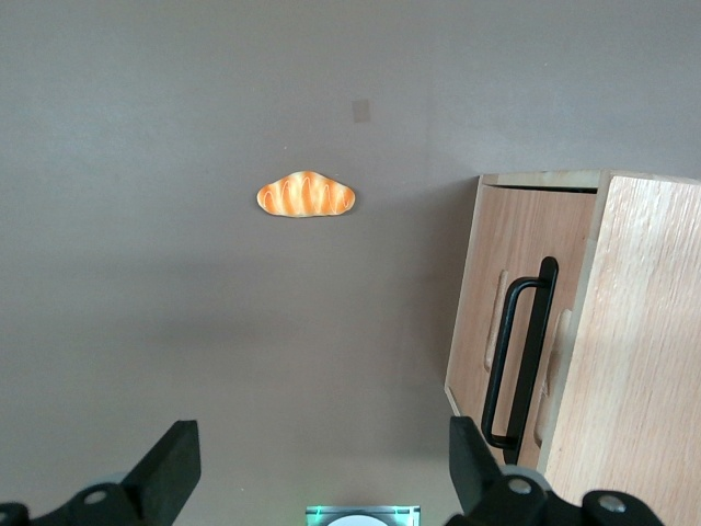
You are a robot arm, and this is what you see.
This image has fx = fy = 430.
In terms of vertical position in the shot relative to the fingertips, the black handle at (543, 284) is further up.
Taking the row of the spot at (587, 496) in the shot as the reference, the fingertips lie above it.
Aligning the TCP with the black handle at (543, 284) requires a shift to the right.
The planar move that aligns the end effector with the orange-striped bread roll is 5.2cm left and 8.4cm up.
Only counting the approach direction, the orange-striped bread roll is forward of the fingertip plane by 43.7cm.
